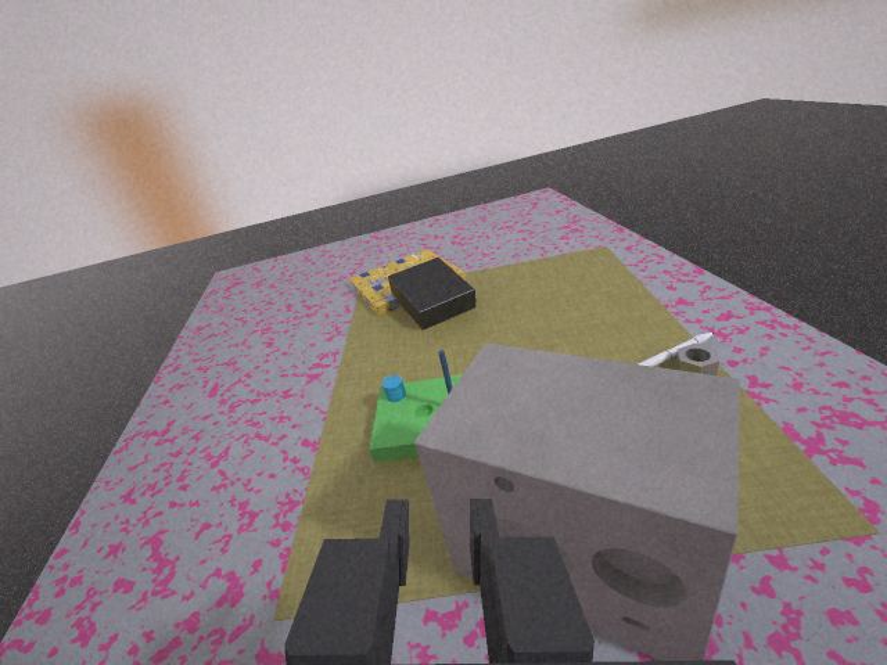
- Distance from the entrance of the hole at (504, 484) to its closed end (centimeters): 0.3
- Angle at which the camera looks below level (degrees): 32
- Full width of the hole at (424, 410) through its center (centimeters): 1.4
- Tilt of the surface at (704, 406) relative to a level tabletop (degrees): 0
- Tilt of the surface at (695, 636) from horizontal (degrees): 90
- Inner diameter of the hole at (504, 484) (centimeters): 0.9
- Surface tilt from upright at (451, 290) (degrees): 79
